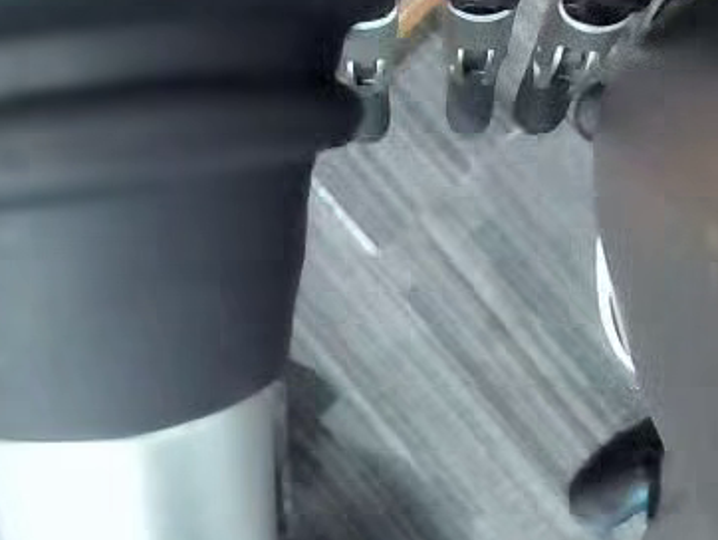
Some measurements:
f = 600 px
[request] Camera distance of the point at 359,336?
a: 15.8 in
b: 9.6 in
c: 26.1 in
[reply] c
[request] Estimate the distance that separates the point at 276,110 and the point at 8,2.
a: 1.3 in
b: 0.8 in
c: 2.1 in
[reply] b
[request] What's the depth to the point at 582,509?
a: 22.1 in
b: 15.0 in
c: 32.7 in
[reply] a
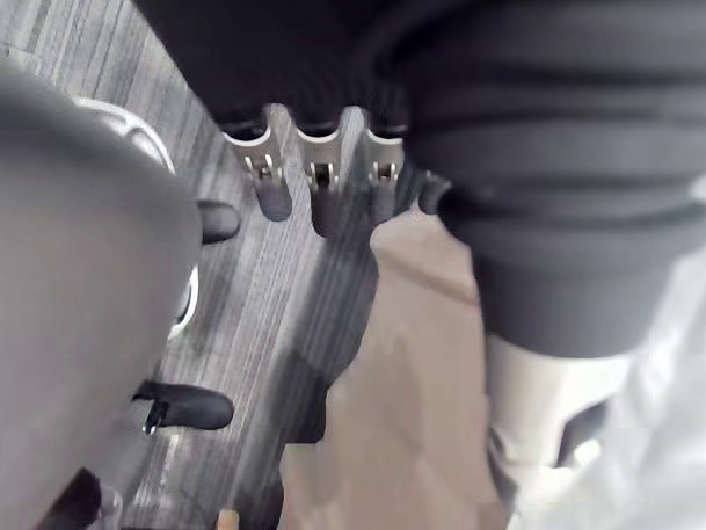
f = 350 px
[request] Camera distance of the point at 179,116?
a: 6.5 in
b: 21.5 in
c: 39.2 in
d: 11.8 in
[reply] b
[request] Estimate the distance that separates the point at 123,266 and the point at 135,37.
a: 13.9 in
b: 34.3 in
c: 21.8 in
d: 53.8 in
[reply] c
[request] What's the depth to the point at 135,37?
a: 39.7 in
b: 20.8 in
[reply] b
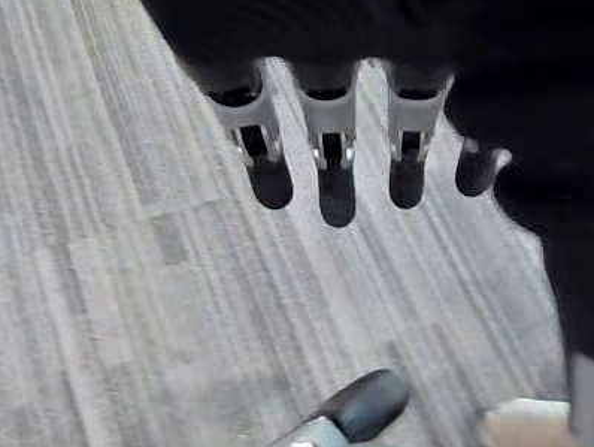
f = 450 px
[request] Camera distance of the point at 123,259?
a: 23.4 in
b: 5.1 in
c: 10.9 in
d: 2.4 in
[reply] a
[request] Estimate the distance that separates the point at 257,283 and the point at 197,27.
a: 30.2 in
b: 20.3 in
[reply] b
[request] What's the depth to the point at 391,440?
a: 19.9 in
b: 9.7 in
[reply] a
